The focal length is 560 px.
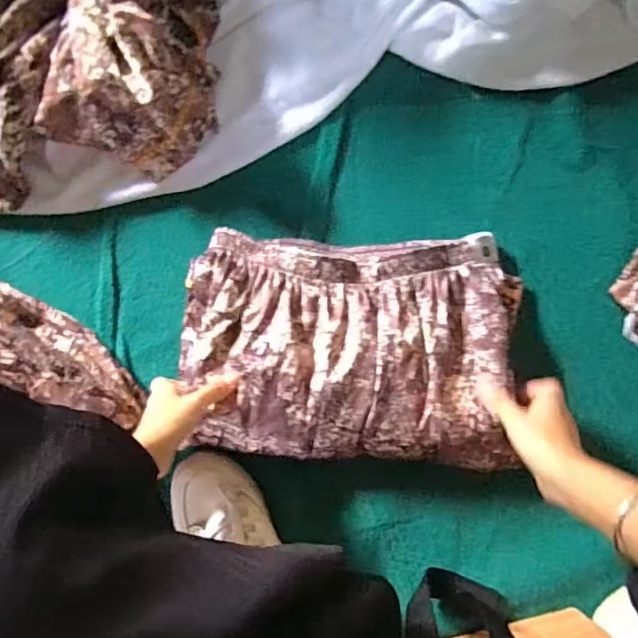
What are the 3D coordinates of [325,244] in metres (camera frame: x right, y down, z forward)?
(0.006, -0.082, 0.621)

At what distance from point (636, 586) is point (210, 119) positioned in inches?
22.91

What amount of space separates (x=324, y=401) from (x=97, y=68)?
1.319ft

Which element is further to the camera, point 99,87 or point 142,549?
point 99,87

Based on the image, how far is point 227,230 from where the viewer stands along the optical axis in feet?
1.987

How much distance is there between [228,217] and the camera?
631mm

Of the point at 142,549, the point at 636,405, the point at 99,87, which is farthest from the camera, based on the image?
the point at 636,405

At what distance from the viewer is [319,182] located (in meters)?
0.636

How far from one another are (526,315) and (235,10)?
18.33 inches

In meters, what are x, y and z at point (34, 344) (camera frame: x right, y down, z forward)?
(-0.278, 0.025, 0.523)

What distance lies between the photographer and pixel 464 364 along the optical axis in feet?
1.899

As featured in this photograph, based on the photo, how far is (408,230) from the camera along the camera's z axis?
637mm

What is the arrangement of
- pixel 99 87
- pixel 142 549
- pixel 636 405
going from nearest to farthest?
pixel 142 549 → pixel 99 87 → pixel 636 405

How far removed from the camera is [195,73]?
587mm

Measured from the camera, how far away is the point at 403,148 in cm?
64.3

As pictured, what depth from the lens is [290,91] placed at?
2.075 ft

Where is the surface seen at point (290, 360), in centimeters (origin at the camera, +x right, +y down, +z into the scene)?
(-3.0, 4.1, 55.7)

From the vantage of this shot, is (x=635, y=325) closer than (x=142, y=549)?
No

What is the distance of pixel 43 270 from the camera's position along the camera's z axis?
62.8 centimetres

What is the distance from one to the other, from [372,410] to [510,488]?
178 mm

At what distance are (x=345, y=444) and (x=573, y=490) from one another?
0.203m

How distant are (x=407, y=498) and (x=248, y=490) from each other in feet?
0.562

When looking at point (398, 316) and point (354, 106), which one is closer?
point (398, 316)
